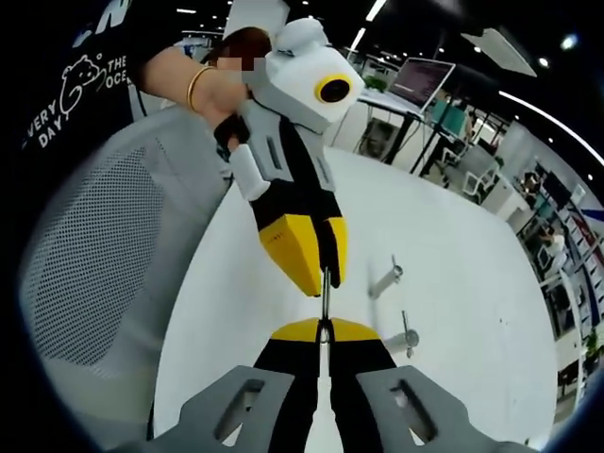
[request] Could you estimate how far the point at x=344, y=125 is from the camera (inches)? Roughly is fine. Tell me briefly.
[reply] From the viewpoint of this photo, the point at x=344, y=125 is 62in away.
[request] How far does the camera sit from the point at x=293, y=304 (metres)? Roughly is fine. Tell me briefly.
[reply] The depth of the point at x=293, y=304 is 0.22m.
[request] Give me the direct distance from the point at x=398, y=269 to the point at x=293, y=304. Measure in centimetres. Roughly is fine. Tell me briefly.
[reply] From the point at x=398, y=269 to the point at x=293, y=304 it is 13cm.
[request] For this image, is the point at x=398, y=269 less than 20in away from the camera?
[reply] yes
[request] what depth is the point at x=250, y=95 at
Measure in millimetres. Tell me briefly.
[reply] Seen from the camera, the point at x=250, y=95 lies at a depth of 112mm.
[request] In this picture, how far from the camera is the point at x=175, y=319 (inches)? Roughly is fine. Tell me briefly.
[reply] From the viewpoint of this photo, the point at x=175, y=319 is 6in away.
